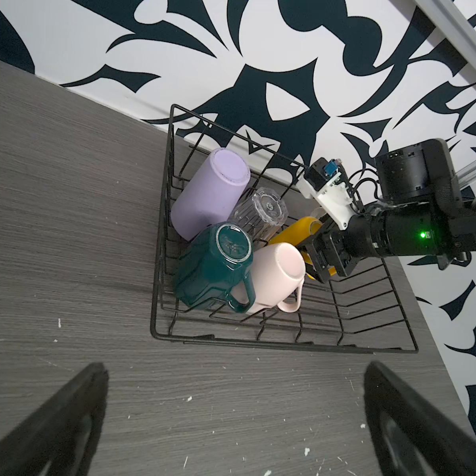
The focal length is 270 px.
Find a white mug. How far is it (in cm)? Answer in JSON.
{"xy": [277, 270], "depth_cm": 34.3}
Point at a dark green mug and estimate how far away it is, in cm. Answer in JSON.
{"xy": [216, 260], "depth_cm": 29.4}
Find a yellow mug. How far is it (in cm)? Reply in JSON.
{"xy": [306, 225], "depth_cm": 42.7}
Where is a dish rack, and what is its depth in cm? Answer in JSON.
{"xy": [351, 316], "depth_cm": 57.6}
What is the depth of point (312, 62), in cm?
51.0
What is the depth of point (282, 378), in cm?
41.6
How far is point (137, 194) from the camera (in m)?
0.441
